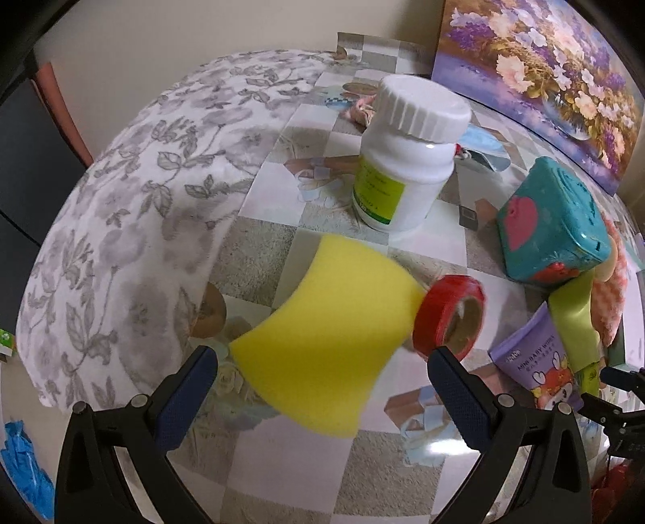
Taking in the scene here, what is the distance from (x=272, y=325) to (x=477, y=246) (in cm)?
17.1

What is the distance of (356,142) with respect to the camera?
21.8 centimetres

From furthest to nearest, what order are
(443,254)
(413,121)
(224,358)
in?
(443,254)
(224,358)
(413,121)

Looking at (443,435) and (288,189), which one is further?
(288,189)

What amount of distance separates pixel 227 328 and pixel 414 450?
143mm

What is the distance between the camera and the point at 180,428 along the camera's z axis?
0.210ft

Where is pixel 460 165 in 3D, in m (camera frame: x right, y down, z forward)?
(0.148, -0.119, 0.214)

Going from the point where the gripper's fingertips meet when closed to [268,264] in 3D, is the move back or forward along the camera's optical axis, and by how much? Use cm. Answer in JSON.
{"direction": "forward", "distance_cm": 3.5}

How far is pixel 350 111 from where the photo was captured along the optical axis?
228 mm

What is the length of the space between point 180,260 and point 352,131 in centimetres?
20.7

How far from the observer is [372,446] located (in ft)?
0.397

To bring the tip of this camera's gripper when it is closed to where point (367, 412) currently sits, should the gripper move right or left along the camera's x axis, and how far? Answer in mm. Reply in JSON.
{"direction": "right", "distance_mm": 28}

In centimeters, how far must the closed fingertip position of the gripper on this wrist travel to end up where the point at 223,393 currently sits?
7.0

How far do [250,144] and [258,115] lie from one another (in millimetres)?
61

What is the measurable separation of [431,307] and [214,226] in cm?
16.1

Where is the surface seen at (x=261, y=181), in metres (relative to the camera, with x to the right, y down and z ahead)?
(-0.051, -0.081, 0.195)

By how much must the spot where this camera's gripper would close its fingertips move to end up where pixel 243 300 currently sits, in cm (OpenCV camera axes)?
(-5.0, -1.9, 2.4)

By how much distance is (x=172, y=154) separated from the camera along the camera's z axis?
216 mm

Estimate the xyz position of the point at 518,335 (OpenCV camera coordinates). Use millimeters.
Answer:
(143, 42, 134)

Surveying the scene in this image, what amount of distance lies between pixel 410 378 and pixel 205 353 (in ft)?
0.385

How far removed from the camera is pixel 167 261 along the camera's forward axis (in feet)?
0.542

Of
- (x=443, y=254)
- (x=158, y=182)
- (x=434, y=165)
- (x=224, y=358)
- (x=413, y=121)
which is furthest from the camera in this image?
(x=158, y=182)

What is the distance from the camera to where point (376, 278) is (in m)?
0.134

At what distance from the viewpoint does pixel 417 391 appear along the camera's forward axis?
13.4 cm

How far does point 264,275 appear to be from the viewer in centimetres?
16.2

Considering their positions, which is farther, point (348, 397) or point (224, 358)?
point (224, 358)

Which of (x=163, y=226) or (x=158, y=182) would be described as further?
(x=158, y=182)
